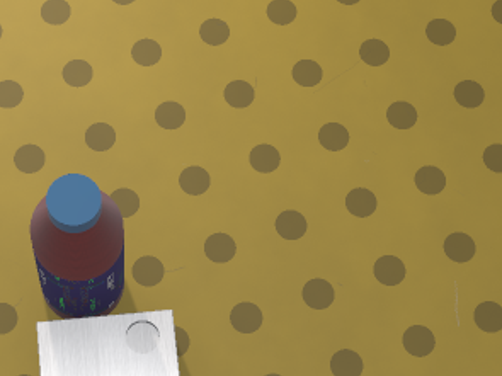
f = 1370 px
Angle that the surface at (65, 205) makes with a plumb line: 90°
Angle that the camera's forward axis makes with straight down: 21°
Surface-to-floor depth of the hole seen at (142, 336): 0.5 cm
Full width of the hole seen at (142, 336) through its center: 2.1 cm
